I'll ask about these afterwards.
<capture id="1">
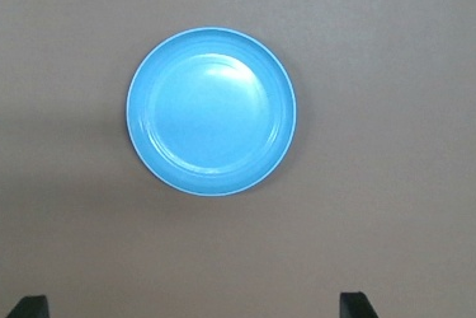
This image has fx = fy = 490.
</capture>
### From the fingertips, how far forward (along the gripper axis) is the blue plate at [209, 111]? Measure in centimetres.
43.1cm

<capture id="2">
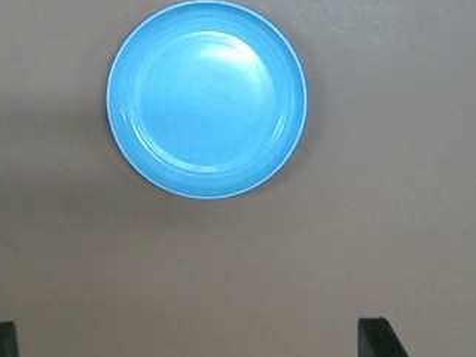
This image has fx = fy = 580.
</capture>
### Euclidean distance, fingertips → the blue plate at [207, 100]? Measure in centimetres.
42.9cm

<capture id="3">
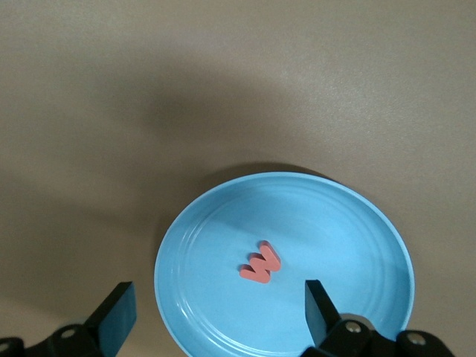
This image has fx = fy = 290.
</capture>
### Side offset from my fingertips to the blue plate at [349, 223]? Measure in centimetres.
right: 9.4cm

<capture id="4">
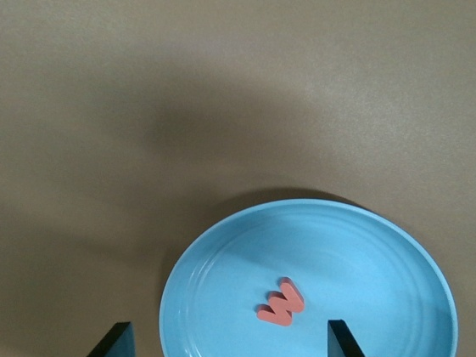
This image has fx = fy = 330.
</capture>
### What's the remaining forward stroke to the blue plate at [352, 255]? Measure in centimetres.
5.7cm

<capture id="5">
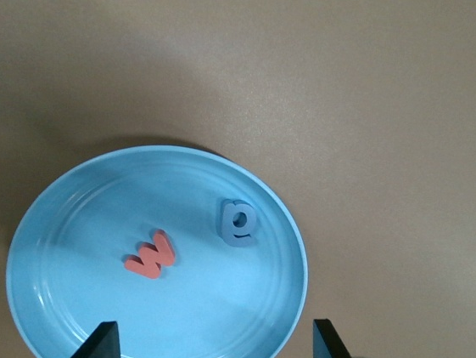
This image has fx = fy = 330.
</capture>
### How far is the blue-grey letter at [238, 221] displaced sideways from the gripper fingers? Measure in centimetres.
right: 1.1cm

